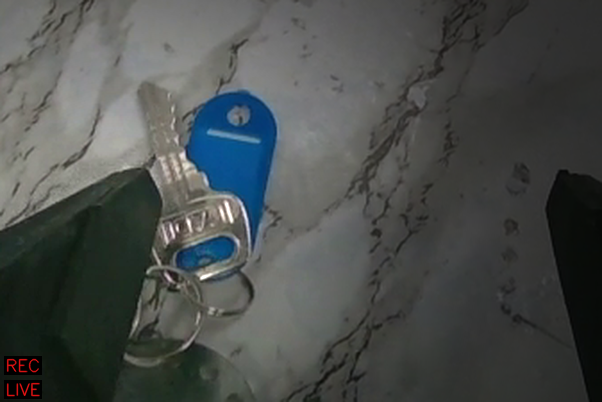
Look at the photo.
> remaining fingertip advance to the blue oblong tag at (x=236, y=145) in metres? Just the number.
0.028
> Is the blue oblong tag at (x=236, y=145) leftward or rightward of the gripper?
left
